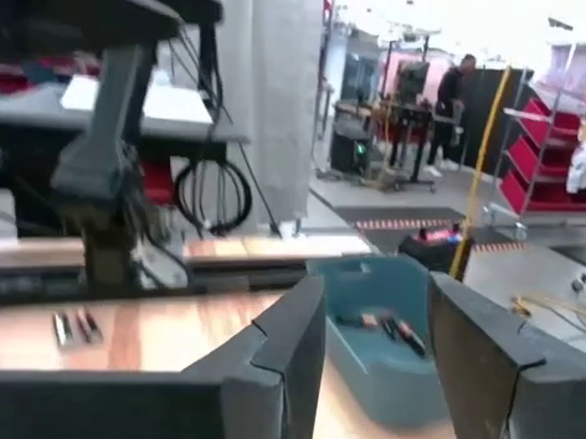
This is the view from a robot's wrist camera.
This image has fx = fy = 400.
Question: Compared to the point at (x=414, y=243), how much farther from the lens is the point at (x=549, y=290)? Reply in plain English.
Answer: The gap is 0.5 m.

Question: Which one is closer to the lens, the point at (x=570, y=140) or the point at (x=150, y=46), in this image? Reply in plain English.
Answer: It looks like the point at (x=150, y=46) is nearer.

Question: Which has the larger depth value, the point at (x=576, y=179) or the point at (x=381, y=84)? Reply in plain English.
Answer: My answer is the point at (x=381, y=84).

